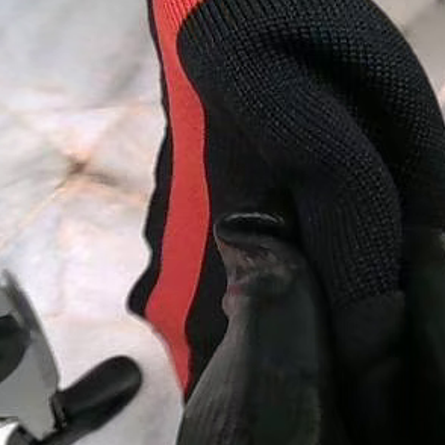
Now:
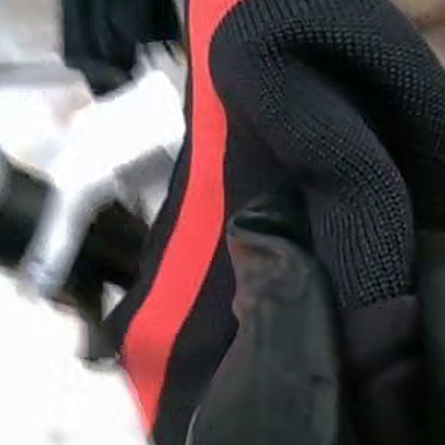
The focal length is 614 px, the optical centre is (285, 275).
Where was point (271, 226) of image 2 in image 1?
on the gripper
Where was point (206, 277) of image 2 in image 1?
moved
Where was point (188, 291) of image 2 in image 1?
moved
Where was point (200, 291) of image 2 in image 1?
moved
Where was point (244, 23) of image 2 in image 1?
moved
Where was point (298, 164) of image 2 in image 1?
on the gripper
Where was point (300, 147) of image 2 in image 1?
on the gripper
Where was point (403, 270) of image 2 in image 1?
on the gripper
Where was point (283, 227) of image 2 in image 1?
on the gripper
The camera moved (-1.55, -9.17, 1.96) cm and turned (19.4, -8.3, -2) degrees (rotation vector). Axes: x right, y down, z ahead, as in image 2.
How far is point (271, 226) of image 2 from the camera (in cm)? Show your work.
In image 1: it moves with the camera, so can't triangulate
Estimated depth ~ 8.0 cm
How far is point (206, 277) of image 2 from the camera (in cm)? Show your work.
In image 1: it moved, so can't triangulate
Estimated depth ~ 13.5 cm
